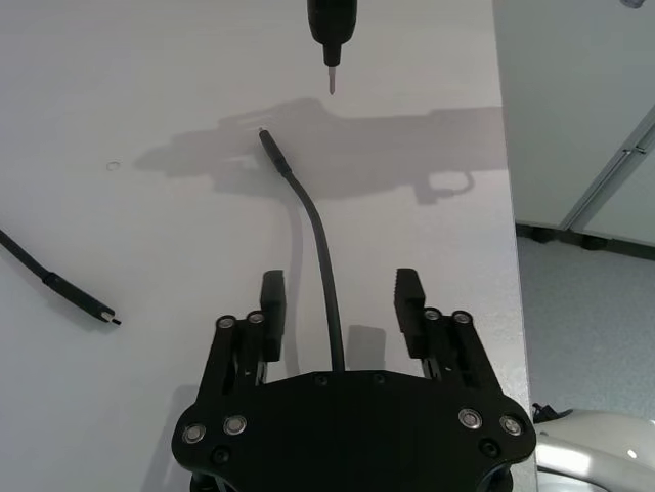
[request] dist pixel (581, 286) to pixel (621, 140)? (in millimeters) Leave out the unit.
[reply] 427
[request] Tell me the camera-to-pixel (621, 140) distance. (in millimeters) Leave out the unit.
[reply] 955
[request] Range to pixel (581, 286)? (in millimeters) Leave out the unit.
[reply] 1166
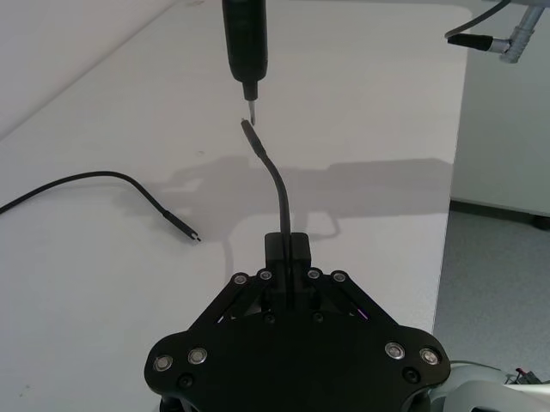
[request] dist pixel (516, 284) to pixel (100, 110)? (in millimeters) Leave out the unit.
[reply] 1179
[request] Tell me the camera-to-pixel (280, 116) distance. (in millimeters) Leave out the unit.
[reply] 374
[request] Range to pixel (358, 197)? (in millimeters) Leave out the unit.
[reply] 285
